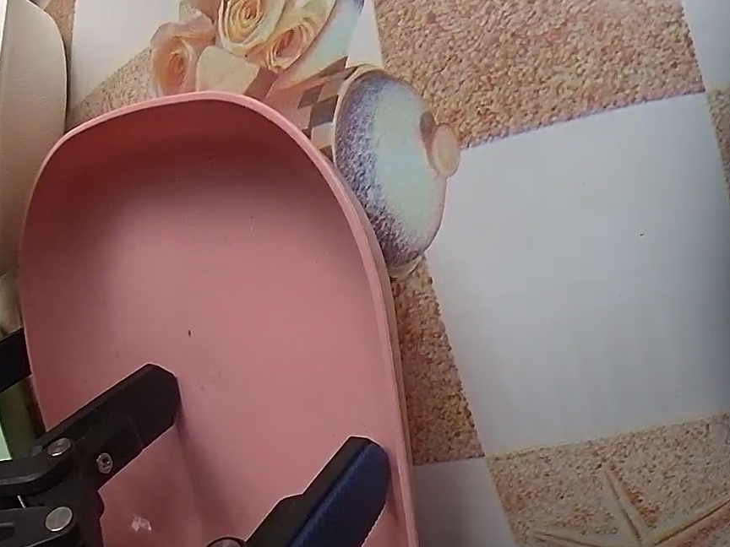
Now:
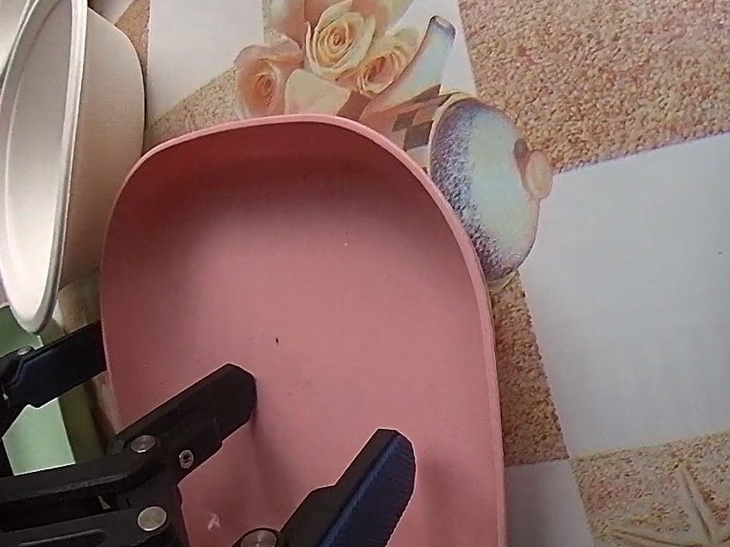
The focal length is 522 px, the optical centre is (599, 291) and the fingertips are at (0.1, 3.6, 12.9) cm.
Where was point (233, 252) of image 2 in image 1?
[146, 241]
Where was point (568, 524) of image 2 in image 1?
[487, 525]
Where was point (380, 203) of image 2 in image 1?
[283, 186]
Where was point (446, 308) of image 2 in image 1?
[347, 298]
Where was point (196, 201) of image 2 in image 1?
[109, 188]
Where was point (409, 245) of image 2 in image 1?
[311, 230]
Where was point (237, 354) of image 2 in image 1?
[156, 353]
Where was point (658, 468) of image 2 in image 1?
[580, 468]
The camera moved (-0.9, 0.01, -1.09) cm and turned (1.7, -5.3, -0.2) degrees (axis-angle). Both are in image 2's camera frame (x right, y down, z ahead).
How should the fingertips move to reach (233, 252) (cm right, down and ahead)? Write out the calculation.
In image 1: (146, 241)
Lens distortion: too large to triangulate
Depth by eye ≈ 13.5 cm
Right of the camera ≈ -11.5 cm
Down from the camera ≈ -1.2 cm
From the fingertips = (right, down, depth) − fingertips = (-11.5, -1.2, 13.5) − (0.1, 3.6, 12.9) = (-11.6, -4.8, 0.6) cm
If I closed now, would that point be between the fingertips? no
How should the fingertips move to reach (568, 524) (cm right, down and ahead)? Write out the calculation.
In image 1: (487, 525)
Lens distortion: too large to triangulate
Depth by eye ≈ 13.5 cm
Right of the camera ≈ -0.9 cm
Down from the camera ≈ 6.5 cm
From the fingertips = (right, down, depth) − fingertips = (-0.9, 6.5, 13.5) − (0.1, 3.6, 12.9) = (-1.0, 2.9, 0.6) cm
If I closed now, would that point be between the fingertips? no
